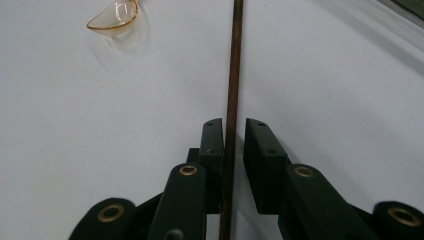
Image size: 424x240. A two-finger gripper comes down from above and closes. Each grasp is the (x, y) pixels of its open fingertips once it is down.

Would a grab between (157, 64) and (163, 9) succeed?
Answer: No

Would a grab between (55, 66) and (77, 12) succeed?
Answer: No

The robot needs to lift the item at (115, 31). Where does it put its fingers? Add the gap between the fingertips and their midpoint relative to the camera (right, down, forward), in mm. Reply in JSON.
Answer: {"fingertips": [[118, 13], [124, 57]], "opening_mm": 38, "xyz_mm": [-58, -55, 138]}

